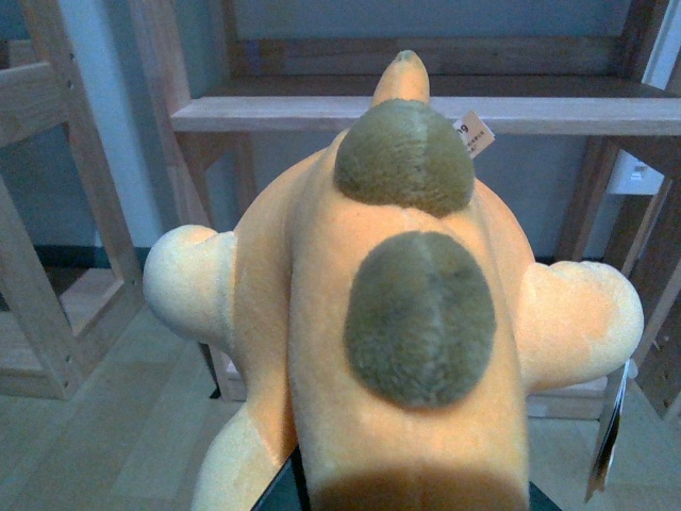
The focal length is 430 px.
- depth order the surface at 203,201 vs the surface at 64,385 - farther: The surface at 64,385.
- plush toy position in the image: 404,320
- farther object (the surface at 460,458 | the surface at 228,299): The surface at 228,299.
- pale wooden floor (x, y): 118,427
